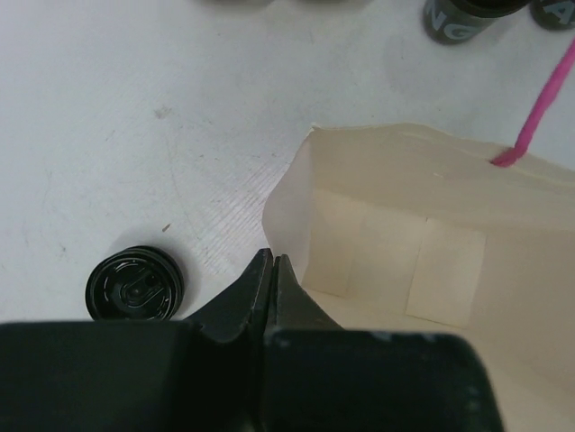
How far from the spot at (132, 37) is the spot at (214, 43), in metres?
My estimate is 0.095 metres.
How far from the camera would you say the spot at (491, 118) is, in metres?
It's roughly 0.381 metres from the lens.
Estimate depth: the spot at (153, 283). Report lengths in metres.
Roughly 0.363 metres.
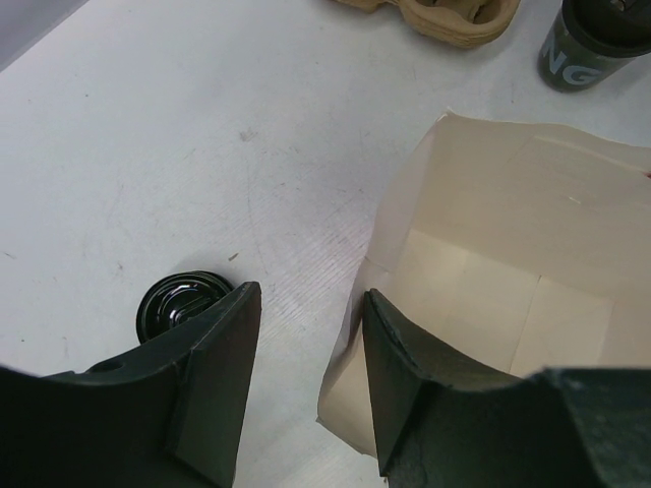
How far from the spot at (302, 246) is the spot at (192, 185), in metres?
My estimate is 0.136 metres.
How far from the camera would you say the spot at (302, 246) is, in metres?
It's roughly 0.404 metres from the lens.
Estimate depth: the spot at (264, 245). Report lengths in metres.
Roughly 0.408 metres.
